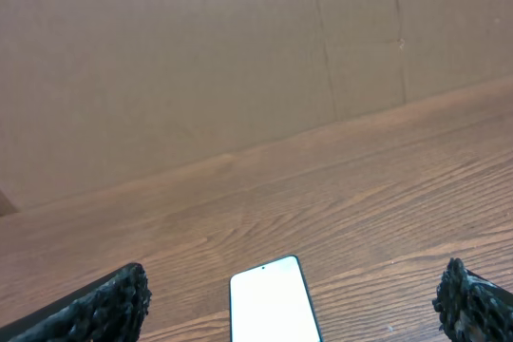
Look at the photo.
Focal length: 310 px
camera to the phone at (272, 305) distance pls
A) 515 mm B) 280 mm
B

For the fingers to point straight at the phone at (272, 305), how much horizontal and vertical travel is needed?
A) left 24 mm / down 161 mm B) left 24 mm / up 161 mm C) right 24 mm / up 161 mm D) right 24 mm / down 161 mm
A

